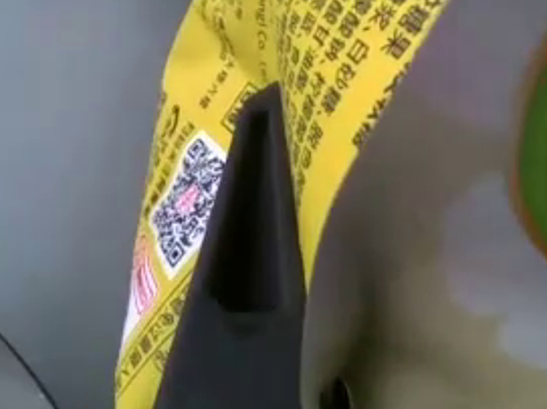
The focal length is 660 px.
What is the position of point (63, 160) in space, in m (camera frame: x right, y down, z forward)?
(-0.444, -0.094, 1.369)

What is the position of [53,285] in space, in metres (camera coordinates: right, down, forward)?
(-0.403, 0.147, 1.202)

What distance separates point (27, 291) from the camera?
1.173m

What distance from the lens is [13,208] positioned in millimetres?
1258

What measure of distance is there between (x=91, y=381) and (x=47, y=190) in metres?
0.405

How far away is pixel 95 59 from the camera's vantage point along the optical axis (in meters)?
1.572

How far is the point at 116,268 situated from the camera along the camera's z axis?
1268mm

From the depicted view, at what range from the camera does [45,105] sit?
4.692 ft

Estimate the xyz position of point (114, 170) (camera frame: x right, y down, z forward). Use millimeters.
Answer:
(-344, -74, 1403)

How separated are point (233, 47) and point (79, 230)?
121.8 centimetres

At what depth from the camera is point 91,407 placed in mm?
1099

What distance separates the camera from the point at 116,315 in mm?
1213

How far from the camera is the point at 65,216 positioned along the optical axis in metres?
1.292

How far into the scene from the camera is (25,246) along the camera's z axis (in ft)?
4.009

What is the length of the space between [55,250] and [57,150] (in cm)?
24.8
